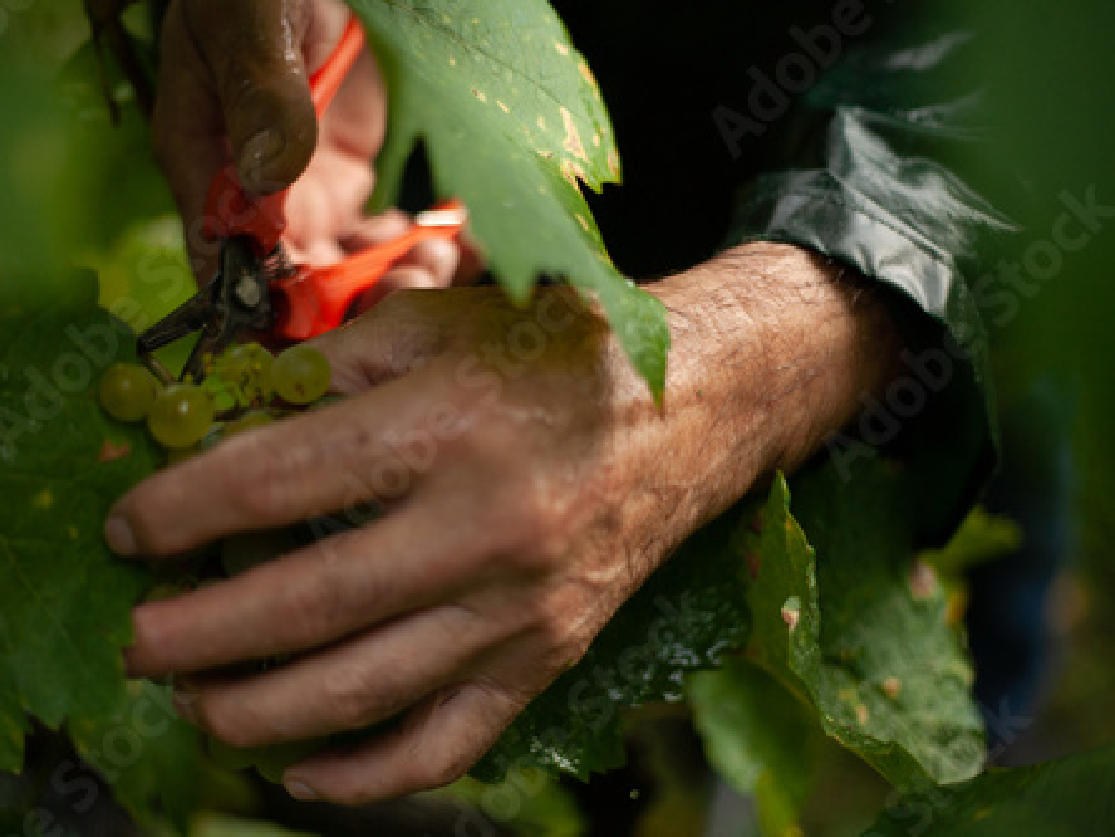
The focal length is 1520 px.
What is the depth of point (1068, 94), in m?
0.239
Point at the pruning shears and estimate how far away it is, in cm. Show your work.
Location: (269, 265)
Edge pixels: (184, 375), (362, 28)
Span in the image = √((362 − 184)² + (375 − 28)²) = 390 px
True span ≈ 12.0 cm
Depth = focal length × true span ÷ span in the image = 1520 × 12.0 ÷ 390 = 46.8 cm
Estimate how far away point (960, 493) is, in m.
0.558
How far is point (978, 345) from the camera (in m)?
0.498
